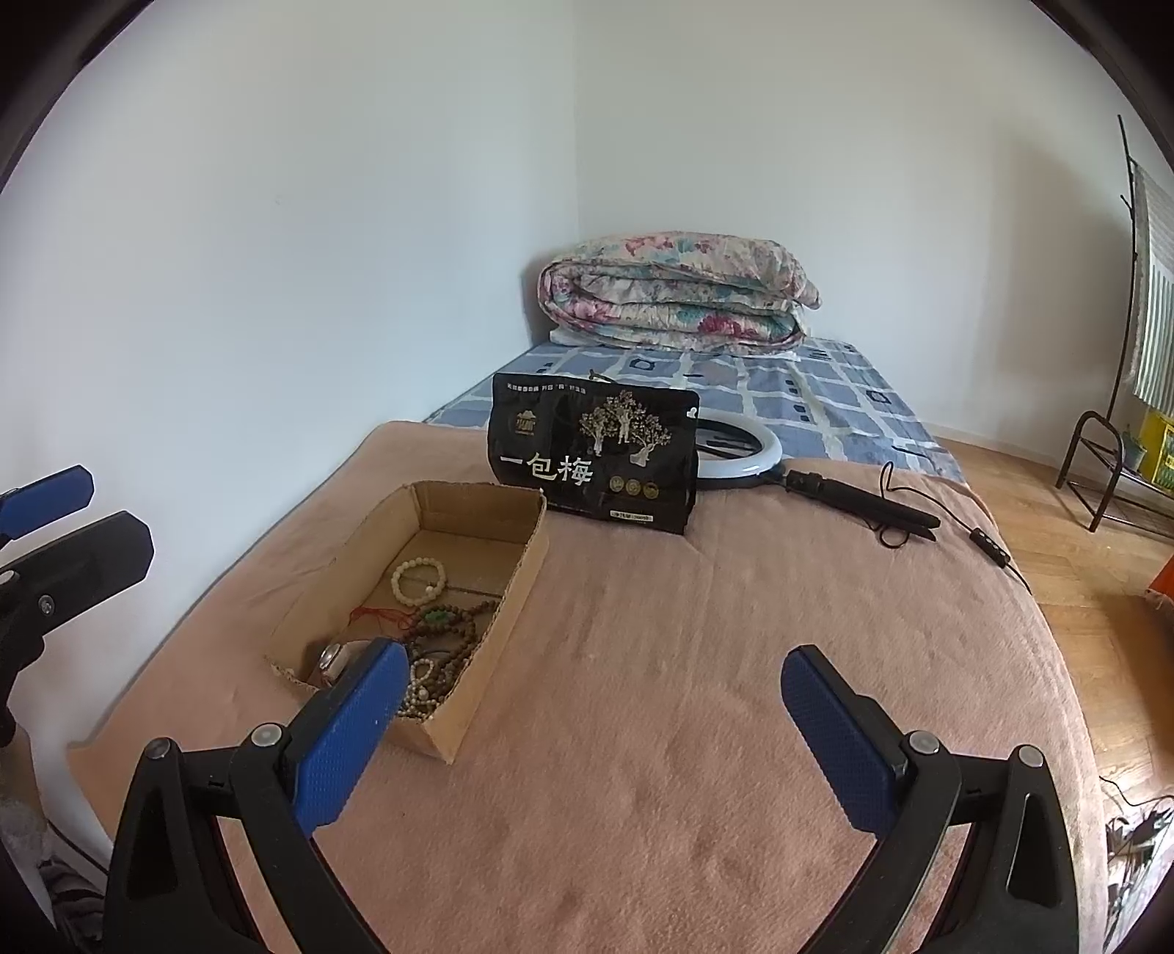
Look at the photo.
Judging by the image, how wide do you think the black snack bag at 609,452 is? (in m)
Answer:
Maybe 0.146 m.
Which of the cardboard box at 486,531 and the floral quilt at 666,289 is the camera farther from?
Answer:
The floral quilt is the farther one.
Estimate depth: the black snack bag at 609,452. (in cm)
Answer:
That's 47.3 cm.
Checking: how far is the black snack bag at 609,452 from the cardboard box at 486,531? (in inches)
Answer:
My estimate is 6.1 in.
